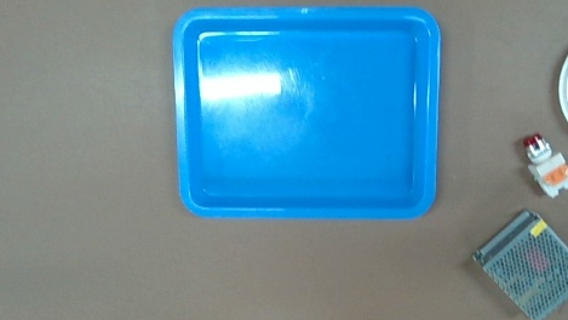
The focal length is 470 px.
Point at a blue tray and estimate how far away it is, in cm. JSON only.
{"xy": [307, 104], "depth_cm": 62.1}
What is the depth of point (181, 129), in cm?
60.7
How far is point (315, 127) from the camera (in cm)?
62.5
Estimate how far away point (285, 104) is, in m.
0.62
